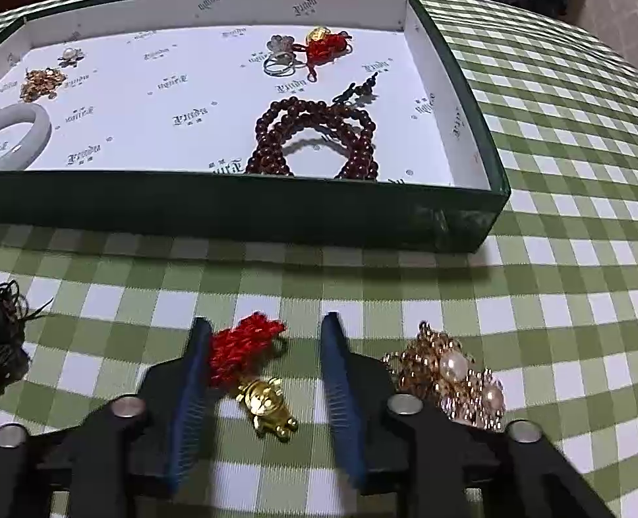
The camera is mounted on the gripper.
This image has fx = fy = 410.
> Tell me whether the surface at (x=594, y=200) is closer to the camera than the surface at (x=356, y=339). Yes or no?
no
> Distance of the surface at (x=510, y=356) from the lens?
12.9 cm
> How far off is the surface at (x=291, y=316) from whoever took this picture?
13.5 cm
